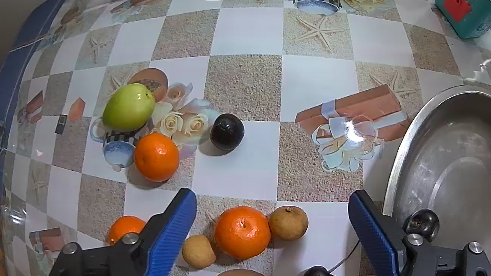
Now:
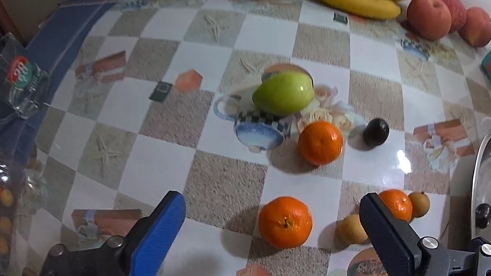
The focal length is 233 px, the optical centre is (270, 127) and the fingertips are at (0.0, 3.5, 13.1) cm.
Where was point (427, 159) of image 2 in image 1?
[318, 154]
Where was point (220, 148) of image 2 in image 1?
[95, 170]
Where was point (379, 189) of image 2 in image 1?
[237, 204]
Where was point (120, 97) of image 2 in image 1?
[40, 135]
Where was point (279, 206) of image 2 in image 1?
[120, 226]
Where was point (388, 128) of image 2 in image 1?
[238, 125]
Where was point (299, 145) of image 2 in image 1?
[136, 163]
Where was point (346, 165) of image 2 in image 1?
[195, 176]
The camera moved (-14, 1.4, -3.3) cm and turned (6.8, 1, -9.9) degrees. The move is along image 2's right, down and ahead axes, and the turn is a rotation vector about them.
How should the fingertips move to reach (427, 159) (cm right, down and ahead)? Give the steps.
Same point in image 1: (318, 154)
Lens distortion: too large to triangulate
Estimated depth ~ 20.7 cm
Right of the camera ~ 16.8 cm
Down from the camera ~ 3.4 cm
Offset = (right, down, depth) - fingertips = (16.8, 3.4, 20.7) - (0.0, 3.5, 13.1) = (16.8, -0.1, 7.6) cm
Between the fingers? no
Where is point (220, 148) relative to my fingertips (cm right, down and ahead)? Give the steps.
Same point in image 1: (95, 170)
Lens distortion: too large to triangulate
Estimated depth ~ 20.7 cm
Right of the camera = (x - centre x) * depth / focal length = (220 - 270) * 20.7 / 233 = -4.4 cm
Down from the camera = (y - centre y) * depth / focal length = (148 - 127) * 20.7 / 233 = 1.9 cm
Offset = (right, down, depth) - fingertips = (-4.4, 1.9, 20.7) - (0.0, 3.5, 13.1) = (-4.4, -1.6, 7.6) cm
Between the fingers? no
